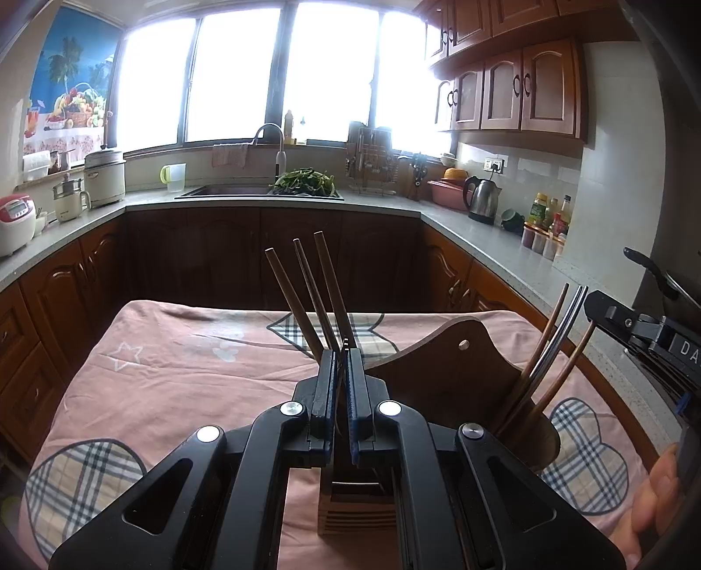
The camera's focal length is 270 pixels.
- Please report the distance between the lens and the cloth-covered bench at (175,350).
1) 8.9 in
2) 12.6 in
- 2
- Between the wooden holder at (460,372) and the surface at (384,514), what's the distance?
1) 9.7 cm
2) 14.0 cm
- 1
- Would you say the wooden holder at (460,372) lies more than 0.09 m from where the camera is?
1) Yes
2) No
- 1
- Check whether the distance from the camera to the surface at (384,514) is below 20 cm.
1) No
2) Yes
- 2
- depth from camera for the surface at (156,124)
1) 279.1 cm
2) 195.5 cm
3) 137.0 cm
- 3
